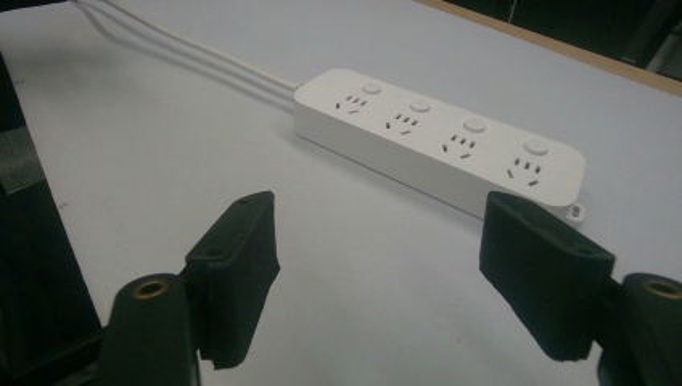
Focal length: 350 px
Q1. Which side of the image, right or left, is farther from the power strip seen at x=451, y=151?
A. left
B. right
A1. A. left

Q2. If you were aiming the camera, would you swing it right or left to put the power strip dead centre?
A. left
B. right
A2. B. right

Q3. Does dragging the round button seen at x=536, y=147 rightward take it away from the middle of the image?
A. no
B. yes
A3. B. yes

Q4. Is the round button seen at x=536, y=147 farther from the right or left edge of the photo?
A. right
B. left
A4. B. left

